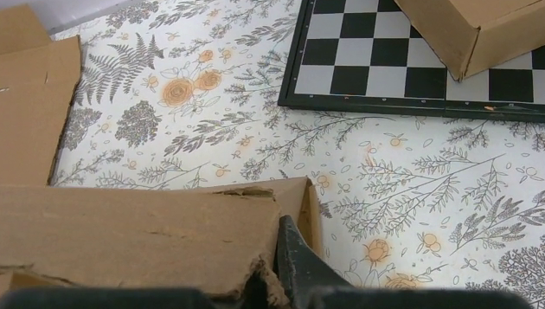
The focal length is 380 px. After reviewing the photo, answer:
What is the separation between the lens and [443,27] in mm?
336

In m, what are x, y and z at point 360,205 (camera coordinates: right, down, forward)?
(0.080, 0.047, 0.339)

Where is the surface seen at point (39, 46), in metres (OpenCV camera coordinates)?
(-0.334, -0.155, 0.546)

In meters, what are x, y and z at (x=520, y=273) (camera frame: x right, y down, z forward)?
(0.195, 0.094, 0.284)

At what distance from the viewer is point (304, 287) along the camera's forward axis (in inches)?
2.97

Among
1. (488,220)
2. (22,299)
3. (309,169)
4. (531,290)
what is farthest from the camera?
(309,169)

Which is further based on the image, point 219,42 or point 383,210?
point 219,42

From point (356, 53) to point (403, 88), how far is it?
0.064 meters

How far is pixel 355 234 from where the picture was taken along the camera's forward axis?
1.078ft

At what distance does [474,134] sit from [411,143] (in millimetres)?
56

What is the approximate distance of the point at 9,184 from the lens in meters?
0.445

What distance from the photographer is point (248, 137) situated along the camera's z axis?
0.400m

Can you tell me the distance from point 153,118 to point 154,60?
0.292 ft

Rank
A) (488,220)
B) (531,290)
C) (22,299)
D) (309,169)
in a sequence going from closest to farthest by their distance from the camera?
(22,299) < (531,290) < (488,220) < (309,169)

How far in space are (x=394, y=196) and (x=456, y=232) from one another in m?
0.059

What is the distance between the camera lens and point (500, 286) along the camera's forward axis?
0.931ft

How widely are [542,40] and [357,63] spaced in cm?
16.2

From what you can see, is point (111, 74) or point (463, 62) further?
point (111, 74)

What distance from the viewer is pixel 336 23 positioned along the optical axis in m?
0.414

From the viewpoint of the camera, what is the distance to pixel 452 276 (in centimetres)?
29.5

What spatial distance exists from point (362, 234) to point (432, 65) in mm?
176

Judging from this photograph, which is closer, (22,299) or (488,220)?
(22,299)

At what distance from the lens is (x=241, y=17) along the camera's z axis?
0.482m
